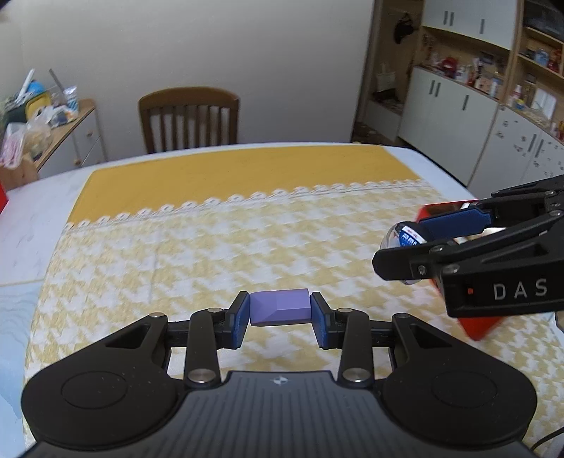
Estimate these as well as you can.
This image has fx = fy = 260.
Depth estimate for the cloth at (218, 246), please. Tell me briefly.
It's about 0.318 metres away.
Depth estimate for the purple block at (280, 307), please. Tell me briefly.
It's about 0.145 metres away.
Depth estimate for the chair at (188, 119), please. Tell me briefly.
It's about 1.003 metres away.
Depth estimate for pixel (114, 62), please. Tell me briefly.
It's about 0.740 metres away.
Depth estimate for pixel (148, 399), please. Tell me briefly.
It's about 0.048 metres away.
